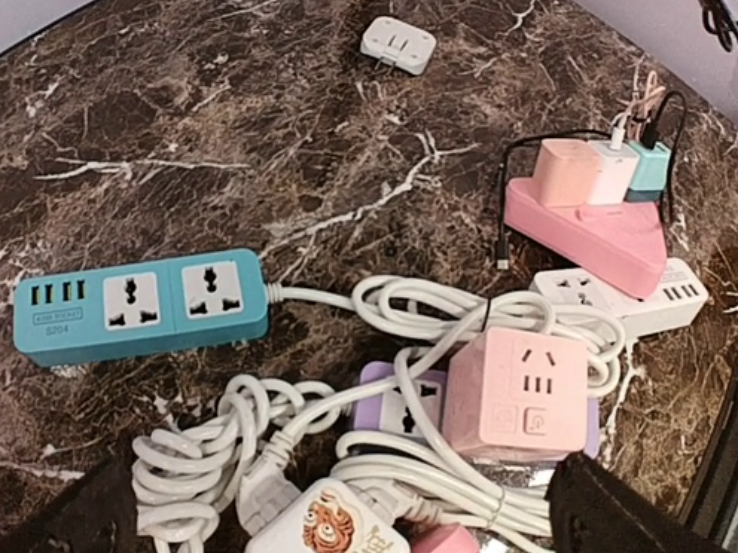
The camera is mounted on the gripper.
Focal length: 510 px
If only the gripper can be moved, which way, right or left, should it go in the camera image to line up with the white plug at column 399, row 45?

right

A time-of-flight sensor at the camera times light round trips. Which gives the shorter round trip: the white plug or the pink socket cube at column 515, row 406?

the pink socket cube

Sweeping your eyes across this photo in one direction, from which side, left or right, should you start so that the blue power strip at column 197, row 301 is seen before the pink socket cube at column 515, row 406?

left

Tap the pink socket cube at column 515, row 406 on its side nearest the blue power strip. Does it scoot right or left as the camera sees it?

right

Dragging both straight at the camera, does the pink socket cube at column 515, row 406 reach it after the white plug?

no

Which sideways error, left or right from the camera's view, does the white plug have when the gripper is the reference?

right

